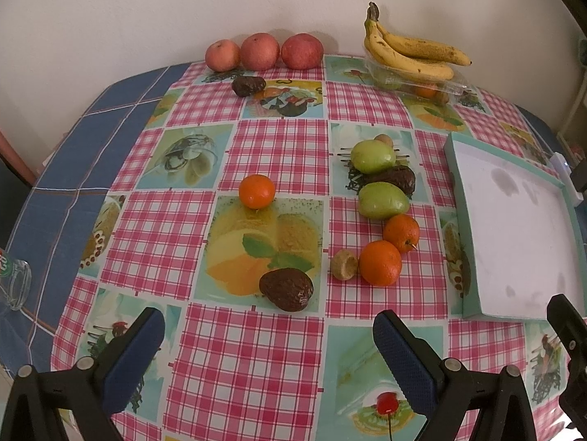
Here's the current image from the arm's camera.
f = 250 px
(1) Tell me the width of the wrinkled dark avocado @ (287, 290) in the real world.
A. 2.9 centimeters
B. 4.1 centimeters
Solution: B
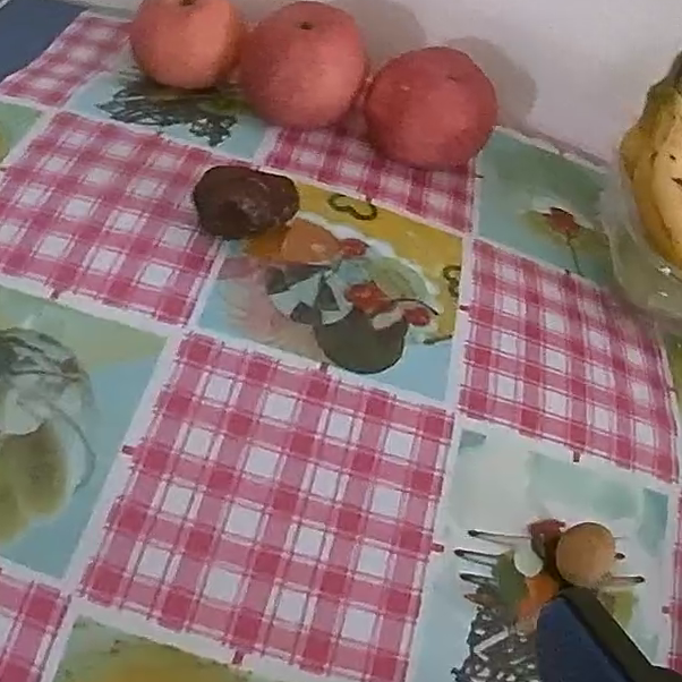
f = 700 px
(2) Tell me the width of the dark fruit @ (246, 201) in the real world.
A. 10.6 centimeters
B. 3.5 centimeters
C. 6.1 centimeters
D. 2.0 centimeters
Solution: B
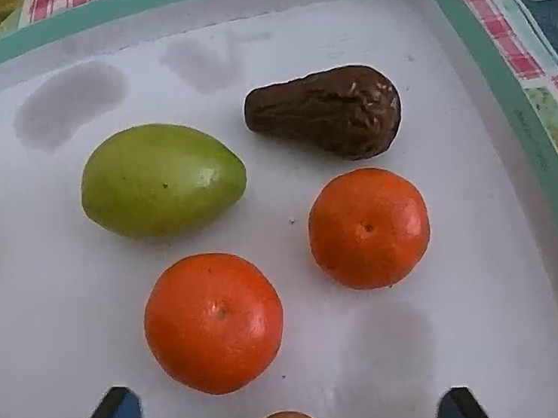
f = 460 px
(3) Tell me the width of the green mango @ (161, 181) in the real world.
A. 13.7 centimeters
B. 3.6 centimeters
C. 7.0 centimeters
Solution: B
